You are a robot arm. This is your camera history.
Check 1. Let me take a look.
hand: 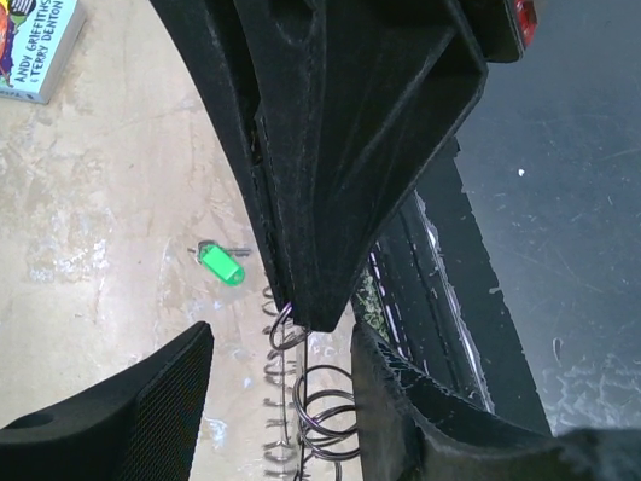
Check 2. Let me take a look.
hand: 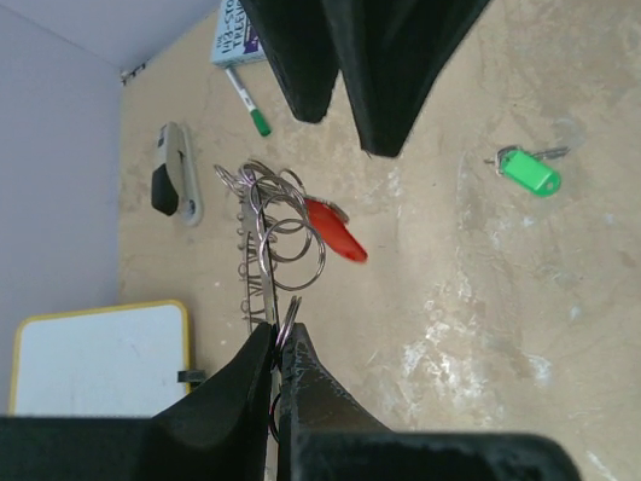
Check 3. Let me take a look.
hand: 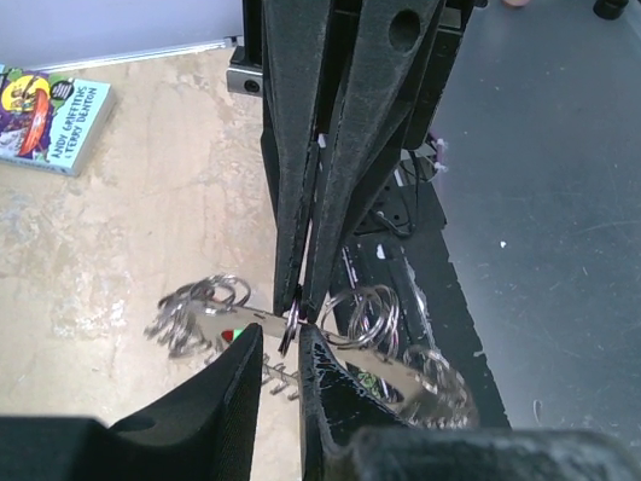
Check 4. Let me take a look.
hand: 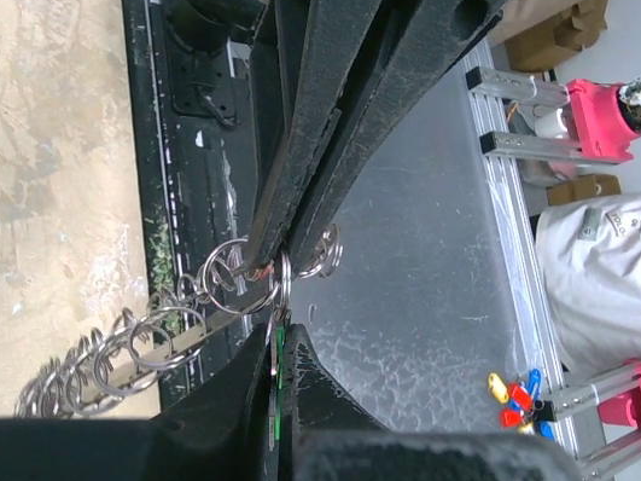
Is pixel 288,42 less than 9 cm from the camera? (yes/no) No.
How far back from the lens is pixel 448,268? Close to 66.8 cm.
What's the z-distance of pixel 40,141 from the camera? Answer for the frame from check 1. The depth is 49.1 cm.
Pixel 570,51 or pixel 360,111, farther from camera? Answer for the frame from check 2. Pixel 570,51 is further.
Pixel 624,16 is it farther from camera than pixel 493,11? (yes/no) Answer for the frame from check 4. Yes.
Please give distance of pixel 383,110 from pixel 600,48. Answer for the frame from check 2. 32.0 cm or so.
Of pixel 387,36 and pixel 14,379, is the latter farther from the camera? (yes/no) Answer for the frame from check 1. Yes.
